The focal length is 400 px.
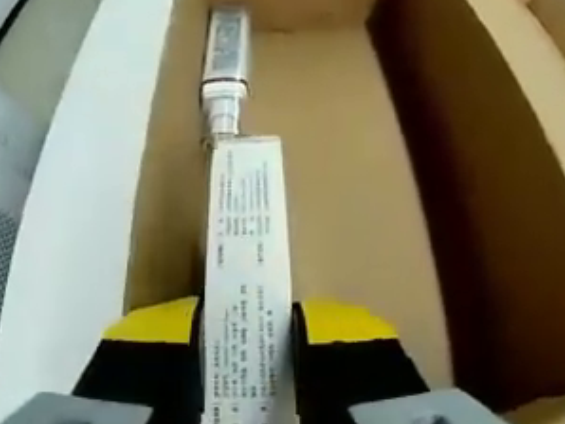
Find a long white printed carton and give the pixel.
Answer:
(249, 282)

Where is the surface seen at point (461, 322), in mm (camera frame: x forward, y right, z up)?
(187, 92, -61)

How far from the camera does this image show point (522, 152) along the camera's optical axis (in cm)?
14.9

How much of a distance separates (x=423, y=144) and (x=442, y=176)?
0.088 feet

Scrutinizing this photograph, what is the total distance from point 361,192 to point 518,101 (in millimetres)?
102

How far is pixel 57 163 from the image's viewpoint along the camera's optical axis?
0.241 metres

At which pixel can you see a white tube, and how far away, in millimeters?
(222, 65), 233 millimeters

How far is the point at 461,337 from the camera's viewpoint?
184 millimetres

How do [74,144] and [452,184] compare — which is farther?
[74,144]

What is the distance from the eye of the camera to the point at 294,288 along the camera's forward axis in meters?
0.201

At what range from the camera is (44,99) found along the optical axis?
1.308 m

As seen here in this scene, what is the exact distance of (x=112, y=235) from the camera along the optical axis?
21.7 cm

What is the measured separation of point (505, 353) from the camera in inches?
6.31

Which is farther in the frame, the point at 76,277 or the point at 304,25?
the point at 304,25

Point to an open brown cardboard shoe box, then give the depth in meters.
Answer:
[533, 175], 0.142 meters

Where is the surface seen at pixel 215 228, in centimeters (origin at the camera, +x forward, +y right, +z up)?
(13.5, -2.3, -0.6)

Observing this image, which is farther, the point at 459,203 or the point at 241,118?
the point at 241,118

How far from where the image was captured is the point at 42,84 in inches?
53.06

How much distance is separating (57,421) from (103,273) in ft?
0.535

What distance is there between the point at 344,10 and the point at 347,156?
126mm
